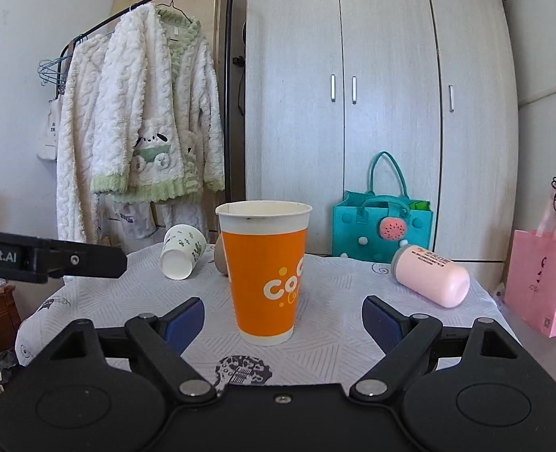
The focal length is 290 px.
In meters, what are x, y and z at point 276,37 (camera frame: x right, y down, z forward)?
(-0.007, -0.679, 0.918)

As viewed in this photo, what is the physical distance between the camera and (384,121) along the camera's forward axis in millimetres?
921

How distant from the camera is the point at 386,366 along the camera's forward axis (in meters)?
0.063

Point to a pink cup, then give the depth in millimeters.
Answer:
[431, 275], 346 millimeters

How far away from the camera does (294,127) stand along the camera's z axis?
0.989 meters

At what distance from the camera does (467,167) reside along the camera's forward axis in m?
0.890

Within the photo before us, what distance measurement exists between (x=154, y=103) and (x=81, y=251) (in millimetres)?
751

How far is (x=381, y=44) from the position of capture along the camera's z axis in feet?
2.807

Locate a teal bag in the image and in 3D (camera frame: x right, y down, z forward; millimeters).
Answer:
(382, 223), at (285, -8, 782)

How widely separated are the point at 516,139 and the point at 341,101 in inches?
27.29

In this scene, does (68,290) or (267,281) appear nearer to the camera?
(267,281)

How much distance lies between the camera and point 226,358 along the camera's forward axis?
10.14 inches

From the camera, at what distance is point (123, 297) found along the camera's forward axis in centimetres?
36.3

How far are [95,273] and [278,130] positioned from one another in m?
0.940

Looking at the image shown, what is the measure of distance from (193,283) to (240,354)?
0.176m

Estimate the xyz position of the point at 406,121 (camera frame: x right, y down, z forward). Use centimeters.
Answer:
(43.6, -35.9, 90.5)

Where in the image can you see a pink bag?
(540, 279)

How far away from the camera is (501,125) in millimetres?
822

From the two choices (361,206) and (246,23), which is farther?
(246,23)

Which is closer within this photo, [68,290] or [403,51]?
[68,290]
